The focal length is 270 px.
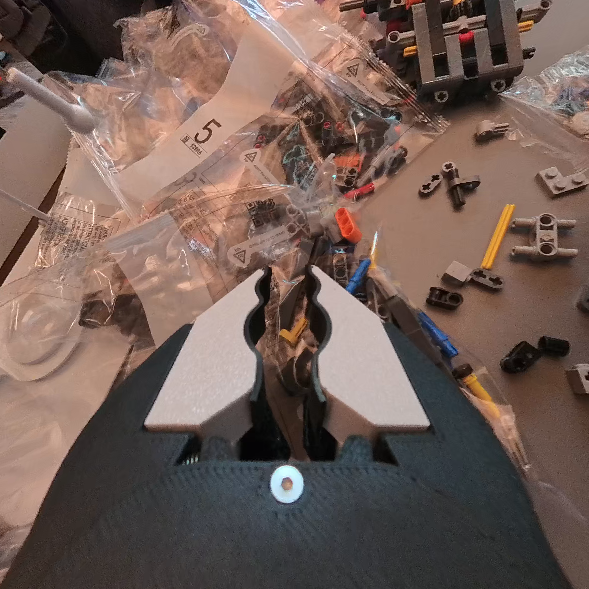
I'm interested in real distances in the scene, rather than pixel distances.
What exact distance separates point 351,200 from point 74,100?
0.699 feet

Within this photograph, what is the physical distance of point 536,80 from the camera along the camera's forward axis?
0.162 m

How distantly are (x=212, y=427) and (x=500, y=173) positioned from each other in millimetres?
194

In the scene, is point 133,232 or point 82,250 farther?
point 82,250

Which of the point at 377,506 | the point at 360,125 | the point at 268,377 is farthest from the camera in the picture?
the point at 360,125

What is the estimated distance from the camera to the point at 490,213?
0.495 feet

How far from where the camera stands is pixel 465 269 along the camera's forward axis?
13.8 cm

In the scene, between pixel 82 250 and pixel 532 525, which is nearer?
pixel 532 525

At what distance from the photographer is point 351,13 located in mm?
214

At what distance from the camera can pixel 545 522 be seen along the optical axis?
0.106 meters

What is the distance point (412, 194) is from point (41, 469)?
0.955ft

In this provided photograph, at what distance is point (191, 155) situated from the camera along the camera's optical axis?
0.183 metres

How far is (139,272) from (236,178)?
8.1 centimetres

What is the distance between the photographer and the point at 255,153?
0.173 m

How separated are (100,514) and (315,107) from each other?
0.211m

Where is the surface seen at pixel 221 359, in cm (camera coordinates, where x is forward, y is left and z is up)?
(7.9, 2.2, -1.9)

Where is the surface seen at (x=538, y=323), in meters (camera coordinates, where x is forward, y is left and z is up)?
(0.129, -0.115, -0.014)

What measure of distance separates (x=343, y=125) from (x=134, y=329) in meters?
0.189

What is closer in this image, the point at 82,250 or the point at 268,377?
the point at 268,377

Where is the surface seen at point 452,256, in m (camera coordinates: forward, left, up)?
(0.149, -0.086, 0.021)

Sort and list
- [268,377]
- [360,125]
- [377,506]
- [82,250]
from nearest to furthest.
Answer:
[377,506], [268,377], [360,125], [82,250]

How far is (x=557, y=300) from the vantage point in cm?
13.0

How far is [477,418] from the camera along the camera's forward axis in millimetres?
65
